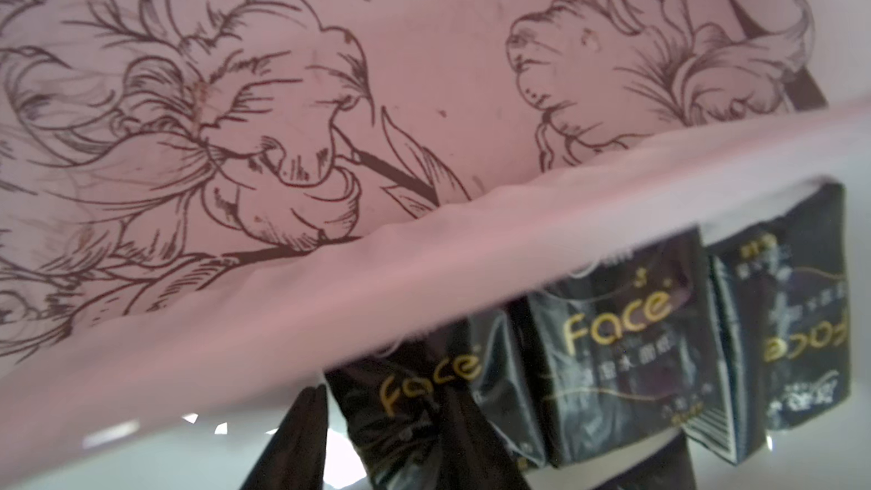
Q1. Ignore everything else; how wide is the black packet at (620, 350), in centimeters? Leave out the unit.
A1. 4.8

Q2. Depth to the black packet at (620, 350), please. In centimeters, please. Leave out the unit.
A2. 8.7

